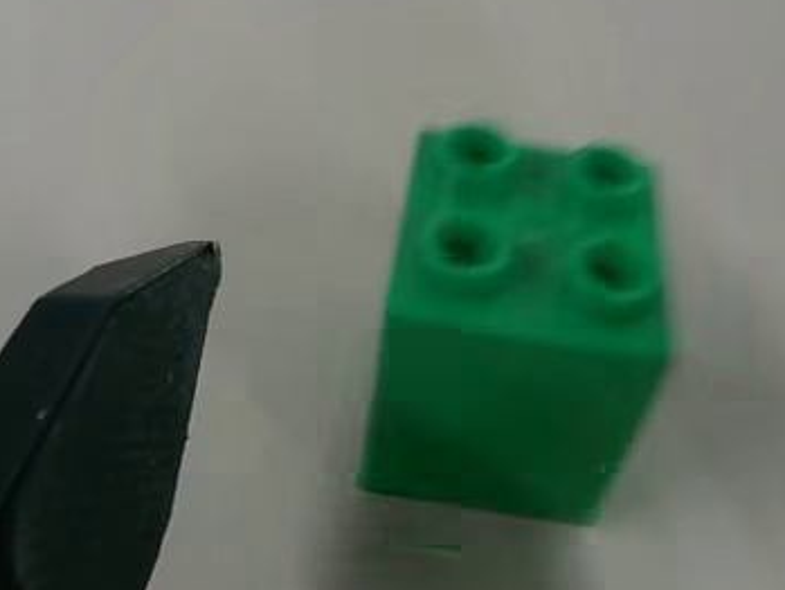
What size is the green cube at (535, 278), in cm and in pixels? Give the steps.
True size ~ 5.0 cm
Opposite edges: (498, 509), (556, 151)
Size in pixels = sqrt((556 - 498)**2 + (509 - 151)**2) = 363 px
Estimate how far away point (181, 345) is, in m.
0.089
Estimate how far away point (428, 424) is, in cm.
11.3
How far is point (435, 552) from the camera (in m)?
0.116
